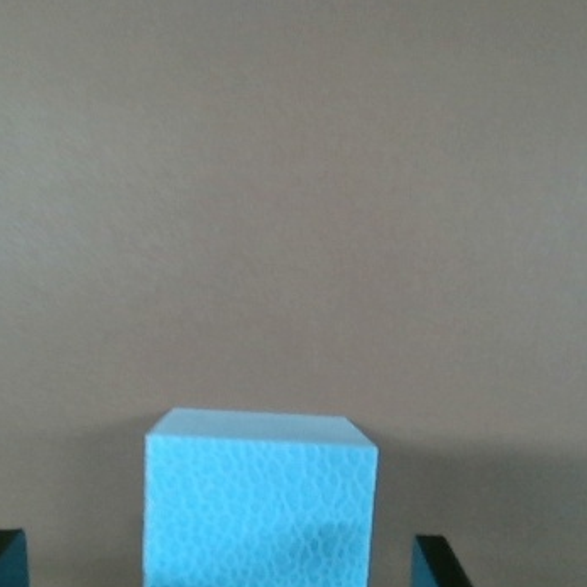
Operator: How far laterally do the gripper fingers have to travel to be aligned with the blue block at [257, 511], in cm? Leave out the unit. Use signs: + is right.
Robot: 0.8
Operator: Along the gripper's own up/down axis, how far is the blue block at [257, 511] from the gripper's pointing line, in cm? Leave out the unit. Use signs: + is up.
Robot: 0.9
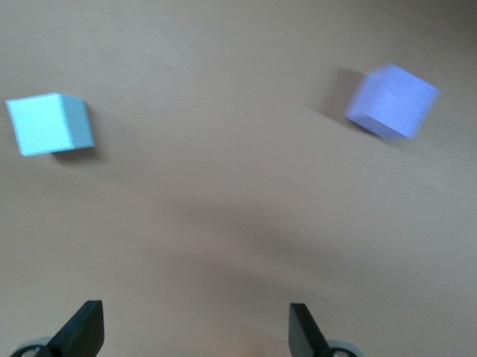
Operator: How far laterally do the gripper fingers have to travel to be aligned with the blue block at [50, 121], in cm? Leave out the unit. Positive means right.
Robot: -17.5
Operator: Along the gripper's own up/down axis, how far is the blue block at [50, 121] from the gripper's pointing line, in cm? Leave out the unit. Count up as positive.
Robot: 11.8
